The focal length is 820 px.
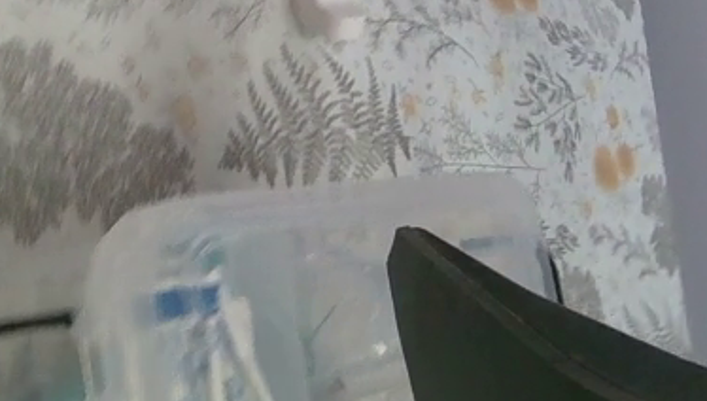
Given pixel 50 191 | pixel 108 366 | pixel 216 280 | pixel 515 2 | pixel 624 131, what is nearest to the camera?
pixel 108 366

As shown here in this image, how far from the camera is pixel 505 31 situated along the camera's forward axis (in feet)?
2.109

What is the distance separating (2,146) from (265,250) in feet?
0.466

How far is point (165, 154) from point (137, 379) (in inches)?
7.42

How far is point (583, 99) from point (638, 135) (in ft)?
0.304

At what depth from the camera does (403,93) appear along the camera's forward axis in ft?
1.761

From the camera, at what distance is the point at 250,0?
1.461 ft

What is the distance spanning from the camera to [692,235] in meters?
0.848

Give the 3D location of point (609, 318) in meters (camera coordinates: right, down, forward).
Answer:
(0.193, 0.090, 0.689)

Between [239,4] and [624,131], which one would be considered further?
[624,131]

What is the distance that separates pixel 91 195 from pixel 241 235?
0.435 feet

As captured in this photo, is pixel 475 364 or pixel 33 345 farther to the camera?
pixel 33 345

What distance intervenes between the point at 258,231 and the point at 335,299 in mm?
39

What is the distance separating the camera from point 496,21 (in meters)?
0.636

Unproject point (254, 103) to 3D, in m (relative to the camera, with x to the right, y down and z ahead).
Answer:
(-0.054, -0.053, 0.436)

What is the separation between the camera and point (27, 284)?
0.324 m

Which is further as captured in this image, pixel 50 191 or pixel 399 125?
pixel 399 125

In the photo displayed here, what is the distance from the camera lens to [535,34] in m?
0.677

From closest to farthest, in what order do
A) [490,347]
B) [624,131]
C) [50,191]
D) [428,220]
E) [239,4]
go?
1. [490,347]
2. [428,220]
3. [50,191]
4. [239,4]
5. [624,131]

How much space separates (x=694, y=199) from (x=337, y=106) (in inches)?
19.37

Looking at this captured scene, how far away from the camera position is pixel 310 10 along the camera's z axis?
18.19 inches

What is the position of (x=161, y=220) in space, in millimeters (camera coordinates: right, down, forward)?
(-55, 6, 228)

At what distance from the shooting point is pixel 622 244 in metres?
0.725
